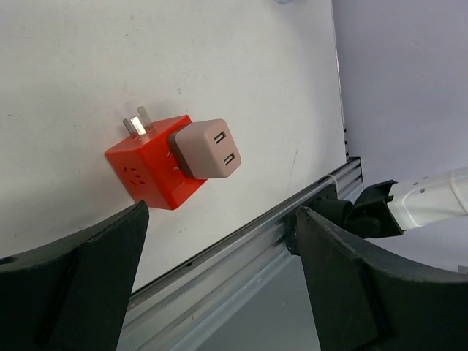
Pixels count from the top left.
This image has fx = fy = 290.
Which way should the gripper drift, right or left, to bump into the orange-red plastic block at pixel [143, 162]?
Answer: left
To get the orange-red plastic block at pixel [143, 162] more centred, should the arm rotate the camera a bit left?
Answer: yes
